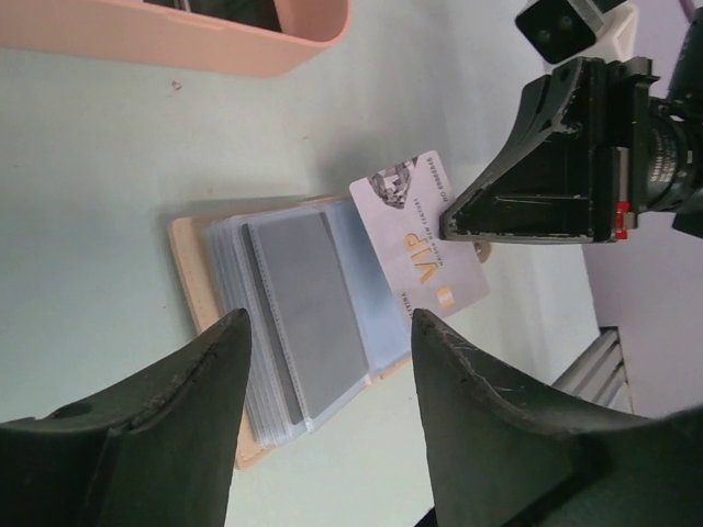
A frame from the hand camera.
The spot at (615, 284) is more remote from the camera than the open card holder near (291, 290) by 44.3 centimetres.
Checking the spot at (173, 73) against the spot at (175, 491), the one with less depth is the spot at (175, 491).
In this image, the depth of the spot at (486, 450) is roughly 7.6 centimetres.
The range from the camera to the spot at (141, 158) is 18.2 centimetres.
